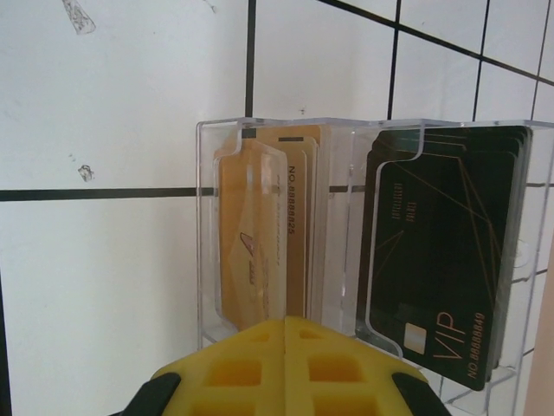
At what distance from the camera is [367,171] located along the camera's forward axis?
13.9 centimetres

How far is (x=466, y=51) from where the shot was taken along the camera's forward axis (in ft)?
0.82

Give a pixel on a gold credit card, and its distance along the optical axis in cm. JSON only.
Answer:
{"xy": [260, 225], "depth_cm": 13.5}

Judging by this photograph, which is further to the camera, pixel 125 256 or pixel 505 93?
pixel 505 93

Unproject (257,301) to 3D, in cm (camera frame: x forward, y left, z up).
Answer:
(14.1, 0.8, -3.7)

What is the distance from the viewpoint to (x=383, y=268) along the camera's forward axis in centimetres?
14.0

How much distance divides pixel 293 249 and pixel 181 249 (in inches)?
2.28

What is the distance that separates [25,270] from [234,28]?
0.13 meters

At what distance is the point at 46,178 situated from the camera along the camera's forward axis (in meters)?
0.12

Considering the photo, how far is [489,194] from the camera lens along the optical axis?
0.367 ft

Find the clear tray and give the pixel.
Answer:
(208, 225)

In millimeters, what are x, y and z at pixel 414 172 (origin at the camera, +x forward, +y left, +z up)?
(127, -51, 14)

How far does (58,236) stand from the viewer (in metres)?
0.13

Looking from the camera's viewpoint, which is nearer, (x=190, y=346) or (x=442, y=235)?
(x=442, y=235)

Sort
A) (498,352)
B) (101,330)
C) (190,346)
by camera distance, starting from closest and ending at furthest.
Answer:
(498,352), (101,330), (190,346)

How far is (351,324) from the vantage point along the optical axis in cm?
15.3

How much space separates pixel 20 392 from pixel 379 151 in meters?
0.17

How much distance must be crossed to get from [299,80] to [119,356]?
0.16 metres

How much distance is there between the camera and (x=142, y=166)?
0.464 ft
